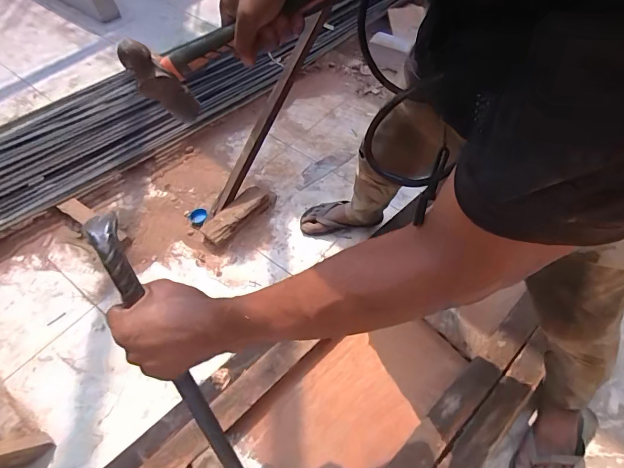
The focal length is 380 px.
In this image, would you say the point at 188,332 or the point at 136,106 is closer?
the point at 188,332

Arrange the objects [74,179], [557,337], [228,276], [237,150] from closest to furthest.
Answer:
[557,337] → [228,276] → [74,179] → [237,150]

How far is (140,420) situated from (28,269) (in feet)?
1.914

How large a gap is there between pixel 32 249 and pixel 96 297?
0.893 ft

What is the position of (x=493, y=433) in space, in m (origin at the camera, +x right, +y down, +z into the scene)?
(0.400, 0.435, 0.813)

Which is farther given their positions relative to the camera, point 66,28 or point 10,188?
point 66,28

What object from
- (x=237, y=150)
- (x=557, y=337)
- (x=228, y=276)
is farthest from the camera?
(x=237, y=150)

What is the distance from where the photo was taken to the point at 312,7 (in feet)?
1.478

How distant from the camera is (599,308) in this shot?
0.515 meters

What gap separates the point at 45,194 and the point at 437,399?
1.276 m

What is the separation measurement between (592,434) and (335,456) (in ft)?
2.009

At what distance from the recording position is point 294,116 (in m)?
1.528

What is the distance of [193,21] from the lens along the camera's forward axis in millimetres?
1987

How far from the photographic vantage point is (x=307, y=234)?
3.973ft

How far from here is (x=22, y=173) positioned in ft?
4.203

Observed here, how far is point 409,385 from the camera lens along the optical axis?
0.911 metres

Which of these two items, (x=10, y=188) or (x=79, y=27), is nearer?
(x=10, y=188)

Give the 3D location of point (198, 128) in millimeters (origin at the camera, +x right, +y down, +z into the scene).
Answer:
(-417, -399, 1478)

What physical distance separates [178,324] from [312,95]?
4.504 feet

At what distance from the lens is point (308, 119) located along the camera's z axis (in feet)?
5.004

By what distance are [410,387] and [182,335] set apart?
693 mm

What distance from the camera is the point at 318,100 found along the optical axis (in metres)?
1.570

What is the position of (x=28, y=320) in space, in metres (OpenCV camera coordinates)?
(-0.735, 0.224, 1.100)
